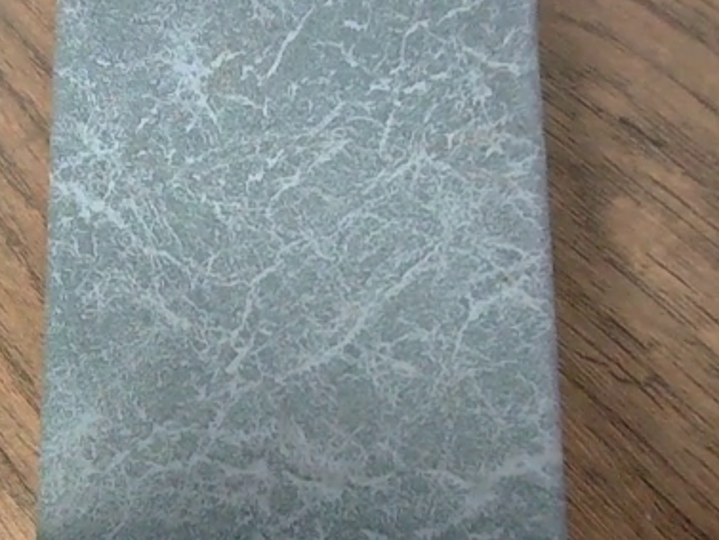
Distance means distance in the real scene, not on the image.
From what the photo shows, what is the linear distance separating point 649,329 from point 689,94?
39 millimetres

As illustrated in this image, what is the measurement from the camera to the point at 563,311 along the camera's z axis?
121 millimetres

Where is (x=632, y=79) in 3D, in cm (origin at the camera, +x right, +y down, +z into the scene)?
(4.4, -3.1, 12.8)

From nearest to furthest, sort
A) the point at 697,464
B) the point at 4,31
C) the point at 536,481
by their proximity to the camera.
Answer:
the point at 536,481 → the point at 697,464 → the point at 4,31

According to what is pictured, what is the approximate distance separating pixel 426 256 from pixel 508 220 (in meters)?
0.010

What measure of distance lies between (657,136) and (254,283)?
73 millimetres

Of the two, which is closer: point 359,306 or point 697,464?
point 359,306

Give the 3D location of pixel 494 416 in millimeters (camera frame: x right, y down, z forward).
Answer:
(15, 17, 84)

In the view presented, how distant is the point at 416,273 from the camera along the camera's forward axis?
89mm

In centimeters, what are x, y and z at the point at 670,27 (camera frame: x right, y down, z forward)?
(5.1, -3.9, 12.9)

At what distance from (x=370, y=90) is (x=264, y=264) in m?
0.025

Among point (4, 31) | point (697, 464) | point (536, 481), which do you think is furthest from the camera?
point (4, 31)

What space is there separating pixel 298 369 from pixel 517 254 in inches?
1.13

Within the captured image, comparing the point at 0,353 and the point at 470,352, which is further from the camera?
the point at 0,353

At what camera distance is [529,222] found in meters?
0.089

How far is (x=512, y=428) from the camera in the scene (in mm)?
84

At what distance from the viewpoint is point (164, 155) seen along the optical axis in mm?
95

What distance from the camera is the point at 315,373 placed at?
8.7 centimetres

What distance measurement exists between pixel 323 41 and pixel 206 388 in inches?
1.82

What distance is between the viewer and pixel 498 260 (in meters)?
0.088

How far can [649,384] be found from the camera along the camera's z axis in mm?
117

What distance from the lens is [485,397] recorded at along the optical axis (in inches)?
3.32

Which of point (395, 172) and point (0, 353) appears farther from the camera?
point (0, 353)
